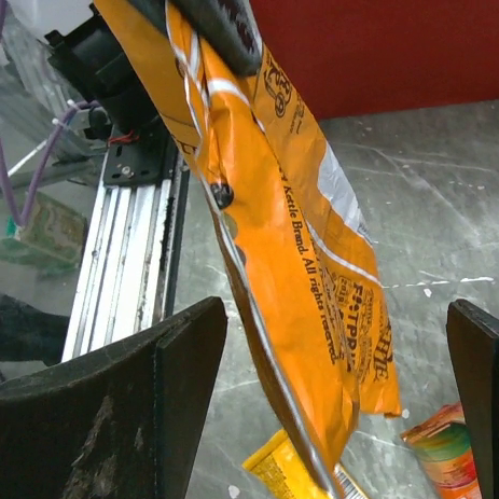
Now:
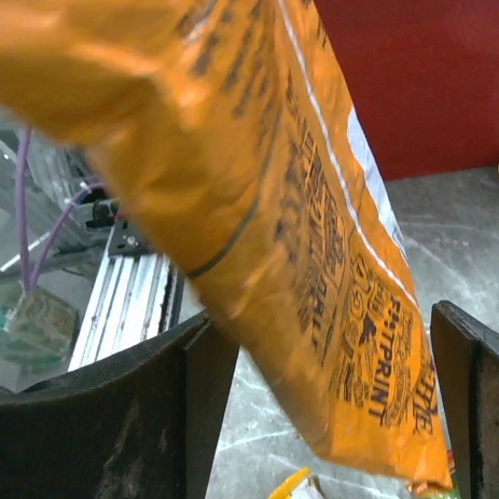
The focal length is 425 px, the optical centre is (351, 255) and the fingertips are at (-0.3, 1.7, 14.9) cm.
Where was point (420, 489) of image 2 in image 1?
[414, 440]
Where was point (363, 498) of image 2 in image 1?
[360, 442]
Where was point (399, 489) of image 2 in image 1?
[394, 436]
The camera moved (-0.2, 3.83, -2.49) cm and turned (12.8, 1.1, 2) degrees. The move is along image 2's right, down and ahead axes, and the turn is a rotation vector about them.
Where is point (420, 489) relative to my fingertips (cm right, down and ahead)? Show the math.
Match in image 1: (414, 440)
Lens distortion: small
Corrected for the turn = (414, 440) rotated by (-12.8, -1.1, -2) degrees = (423, 564)
Parallax in y = 564 - 489 = 75 px
Pixels from centre = 564 - 255 = 309 px
Depth = (focal length * move down - pixels from centre * move ahead) / parallax = (425 * 3.83 - 309 * (-2.49)) / 75 = (1627.75 - (-769.41)) / 75 = 2397.16 / 75 = 32.0 cm
Right of the camera ≈ 5.2 cm
Down from the camera ≈ 17.8 cm
From the fingertips = (right, down, depth) - fingertips = (5.2, 17.8, 32.0) - (-0.3, 1.7, 14.9) = (5.5, 16.1, 17.1) cm
Between the fingers? no
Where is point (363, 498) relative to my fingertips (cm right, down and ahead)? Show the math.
Match in image 1: (360, 442)
Lens distortion: small
Corrected for the turn = (360, 442) rotated by (-12.8, -1.1, -2) degrees = (362, 570)
Parallax in y = 570 - 498 = 72 px
Pixels from centre = 570 - 255 = 315 px
Depth = (focal length * move down - pixels from centre * move ahead) / parallax = (425 * 3.83 - 315 * (-2.49)) / 72 = (1627.75 - (-784.35)) / 72 = 2412.1 / 72 = 33.5 cm
Right of the camera ≈ 0.9 cm
Down from the camera ≈ 19.3 cm
From the fingertips = (right, down, depth) - fingertips = (0.9, 19.3, 33.5) - (-0.3, 1.7, 14.9) = (1.2, 17.6, 18.6) cm
Between the fingers? no
